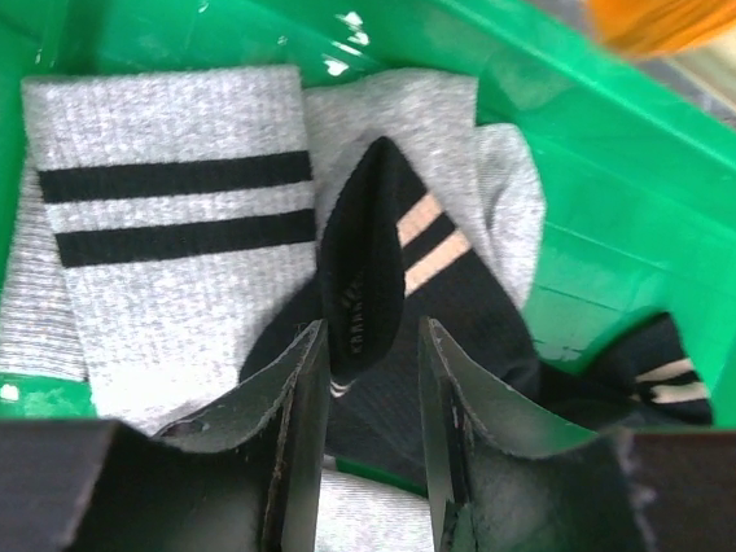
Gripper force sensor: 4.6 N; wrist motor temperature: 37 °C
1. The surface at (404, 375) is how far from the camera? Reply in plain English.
Close to 19 centimeters.
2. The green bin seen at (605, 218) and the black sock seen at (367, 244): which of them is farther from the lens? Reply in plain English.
The green bin, I'd say.
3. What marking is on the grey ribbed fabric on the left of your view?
It has two black stripes running across it.
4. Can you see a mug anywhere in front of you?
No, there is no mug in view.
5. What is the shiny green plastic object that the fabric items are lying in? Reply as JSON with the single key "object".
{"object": "bin"}
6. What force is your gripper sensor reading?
My gripper force sensor reads 4.6 N.
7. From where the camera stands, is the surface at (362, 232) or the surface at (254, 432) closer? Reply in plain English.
Closer: the surface at (254, 432)
